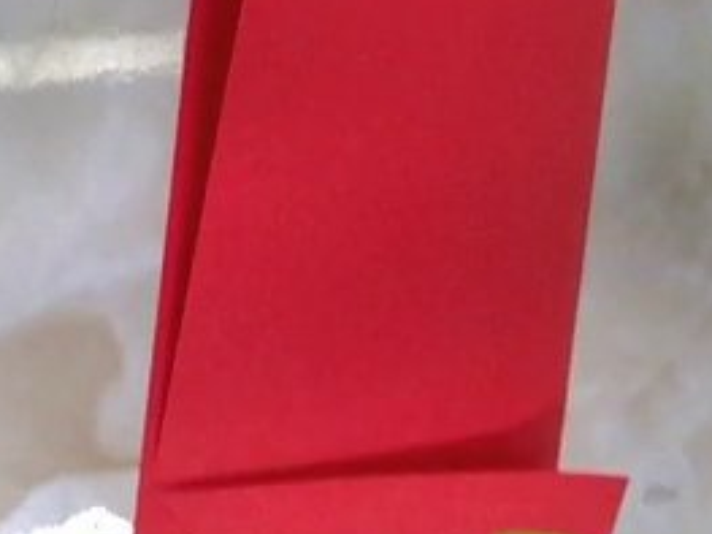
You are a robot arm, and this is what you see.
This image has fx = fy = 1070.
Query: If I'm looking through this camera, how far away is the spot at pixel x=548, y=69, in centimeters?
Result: About 19.9 centimeters
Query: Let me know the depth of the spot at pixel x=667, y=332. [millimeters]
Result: About 241 millimeters
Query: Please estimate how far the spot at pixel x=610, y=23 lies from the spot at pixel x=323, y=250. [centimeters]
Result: About 8.0 centimeters
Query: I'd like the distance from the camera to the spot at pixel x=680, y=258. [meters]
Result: About 0.240 meters
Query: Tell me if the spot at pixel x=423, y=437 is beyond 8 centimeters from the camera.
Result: Yes
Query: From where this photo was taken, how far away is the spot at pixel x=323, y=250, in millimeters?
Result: About 170 millimeters
